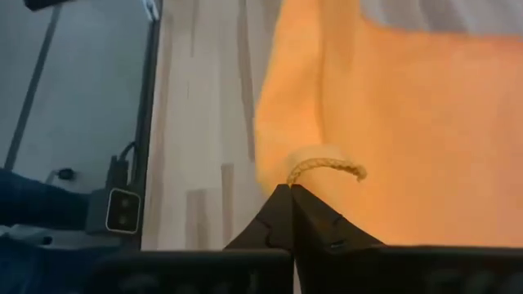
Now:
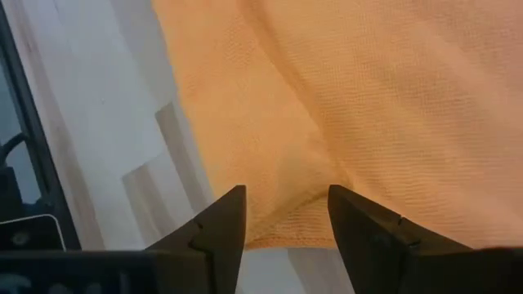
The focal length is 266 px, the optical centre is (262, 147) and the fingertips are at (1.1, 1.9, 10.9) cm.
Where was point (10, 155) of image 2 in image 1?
[127, 155]
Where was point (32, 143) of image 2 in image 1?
[138, 150]
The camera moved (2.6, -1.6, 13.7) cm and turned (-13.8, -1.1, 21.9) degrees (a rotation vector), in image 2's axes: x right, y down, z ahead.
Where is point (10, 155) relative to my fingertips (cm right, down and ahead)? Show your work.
In image 1: (127, 155)
Lens distortion: small
With the camera's turn undone = (127, 155) rotated by (13.8, 1.1, -21.9) degrees = (134, 141)
Disparity in x = 134 − 10 = 124 px
Pixels from centre = 134 − 262 = -128 px
Depth = (focal length × move right − pixels from centre × move ahead) / disparity = (266 × 2.6 − (-128) × 13.7) / 124 = (691.6 − (-1753.6)) / 124 = 2445.2 / 124 = 19.7 cm
Right of the camera ≈ -18.9 cm
Down from the camera ≈ 0.6 cm
From the fingertips = (right, down, depth) − fingertips = (-18.9, 0.6, 19.7) − (1.1, 1.9, 10.9) = (-20.0, -1.3, 8.8) cm
Between the fingers? no
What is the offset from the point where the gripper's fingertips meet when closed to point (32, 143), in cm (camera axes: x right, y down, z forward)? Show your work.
In image 1: (138, 150)
Lens distortion: small
With the camera's turn undone = (138, 150) rotated by (13.8, 1.1, -21.9) degrees = (141, 132)
Disparity in x = 141 − 32 = 109 px
Pixels from centre = 141 − 262 = -121 px
Depth = (focal length × move right − pixels from centre × move ahead) / disparity = (266 × 2.6 − (-121) × 13.7) / 109 = (691.6 − (-1657.7)) / 109 = 2349.3 / 109 = 21.6 cm
Right of the camera ≈ -19.0 cm
Down from the camera ≈ -0.4 cm
From the fingertips = (right, down, depth) − fingertips = (-19.0, -0.4, 21.6) − (1.1, 1.9, 10.9) = (-20.1, -2.3, 10.7) cm
Between the fingers? no
